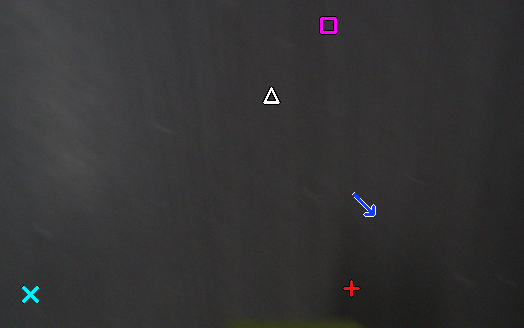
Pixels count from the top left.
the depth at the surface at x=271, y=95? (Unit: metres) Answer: 0.111
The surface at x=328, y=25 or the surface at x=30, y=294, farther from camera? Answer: surface at x=30, y=294
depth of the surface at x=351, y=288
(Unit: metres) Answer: 0.124
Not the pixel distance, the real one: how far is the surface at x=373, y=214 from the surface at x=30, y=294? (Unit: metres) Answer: 0.118
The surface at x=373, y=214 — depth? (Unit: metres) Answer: 0.118
